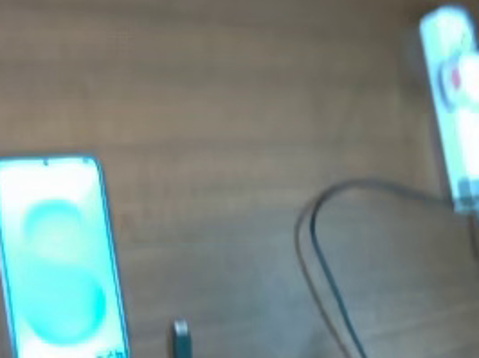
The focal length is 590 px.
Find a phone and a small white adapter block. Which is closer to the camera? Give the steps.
Phone: at (47, 189), depth ≈ 37.5 cm
Small white adapter block: at (469, 80), depth ≈ 55.2 cm
Depths: 37.5 < 55.2
Closer to the camera: phone
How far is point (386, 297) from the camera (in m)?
0.525
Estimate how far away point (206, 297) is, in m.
0.433
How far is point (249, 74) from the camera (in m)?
0.483
